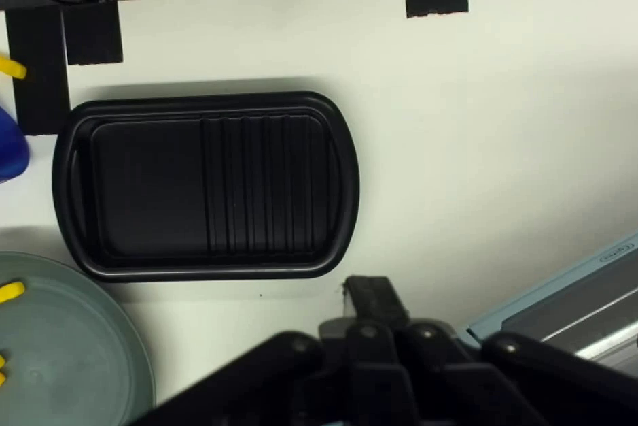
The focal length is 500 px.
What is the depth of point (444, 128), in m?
0.435
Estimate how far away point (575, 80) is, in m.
0.421
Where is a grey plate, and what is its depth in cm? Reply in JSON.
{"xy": [77, 390], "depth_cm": 49.8}
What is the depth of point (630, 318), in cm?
32.1
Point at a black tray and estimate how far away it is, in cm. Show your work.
Position in the image: (206, 182)
Opposite edges: (53, 192), (358, 183)
Size in the image = √((358 - 53)² + (192 - 183)²) = 305 px
Real size ≈ 26.5 cm
Distance from the camera = focal length × real size / size in the image = 500 × 26.5 / 305 = 43.4 cm
